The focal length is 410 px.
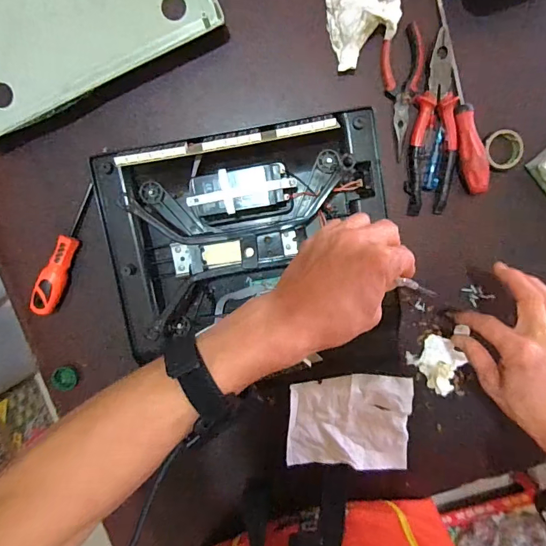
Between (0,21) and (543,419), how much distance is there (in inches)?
29.31

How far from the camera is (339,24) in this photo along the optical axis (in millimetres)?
495

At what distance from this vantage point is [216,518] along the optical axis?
59.3cm

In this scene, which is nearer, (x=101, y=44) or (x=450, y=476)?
(x=101, y=44)

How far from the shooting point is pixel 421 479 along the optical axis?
57.3 centimetres

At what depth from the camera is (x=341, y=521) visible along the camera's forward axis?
1.575 ft

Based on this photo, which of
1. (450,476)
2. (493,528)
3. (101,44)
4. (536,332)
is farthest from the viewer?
(493,528)

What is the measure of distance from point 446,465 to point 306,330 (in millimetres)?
433

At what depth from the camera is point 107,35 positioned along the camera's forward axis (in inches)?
20.19

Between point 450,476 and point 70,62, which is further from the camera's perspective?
point 450,476

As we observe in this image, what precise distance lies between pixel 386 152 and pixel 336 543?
463 mm

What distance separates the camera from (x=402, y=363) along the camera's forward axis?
0.55 meters

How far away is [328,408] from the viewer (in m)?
0.56

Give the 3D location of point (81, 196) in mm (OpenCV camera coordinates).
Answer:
(-246, -98, 537)

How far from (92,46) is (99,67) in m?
0.03

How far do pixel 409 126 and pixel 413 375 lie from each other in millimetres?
324

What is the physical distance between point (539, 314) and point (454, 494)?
116.9cm

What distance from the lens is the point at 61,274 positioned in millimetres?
528

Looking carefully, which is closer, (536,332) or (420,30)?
(536,332)

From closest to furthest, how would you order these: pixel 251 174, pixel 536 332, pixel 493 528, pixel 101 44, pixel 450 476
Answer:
pixel 536 332 < pixel 251 174 < pixel 101 44 < pixel 450 476 < pixel 493 528

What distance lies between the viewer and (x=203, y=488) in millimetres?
590

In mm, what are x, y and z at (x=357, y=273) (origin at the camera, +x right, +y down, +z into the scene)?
(61, 0, 298)

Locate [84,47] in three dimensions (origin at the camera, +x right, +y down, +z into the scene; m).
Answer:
(-0.230, -0.276, 0.515)
